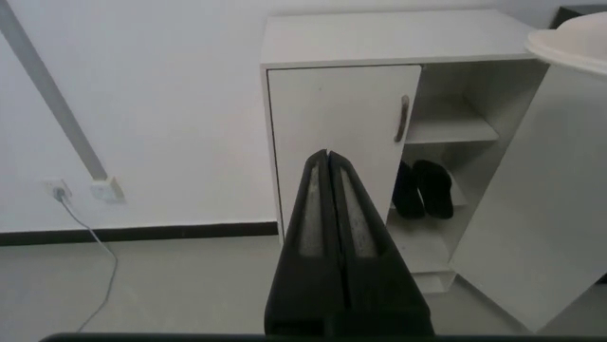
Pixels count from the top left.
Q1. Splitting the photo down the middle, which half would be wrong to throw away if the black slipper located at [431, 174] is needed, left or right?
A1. right

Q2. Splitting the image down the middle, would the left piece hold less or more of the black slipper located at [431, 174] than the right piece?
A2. less

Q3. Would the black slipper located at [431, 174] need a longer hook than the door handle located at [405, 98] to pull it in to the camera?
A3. yes

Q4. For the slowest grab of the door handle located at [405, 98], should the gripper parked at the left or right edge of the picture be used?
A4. left

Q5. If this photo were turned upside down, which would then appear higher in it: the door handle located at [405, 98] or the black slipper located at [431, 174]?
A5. the black slipper

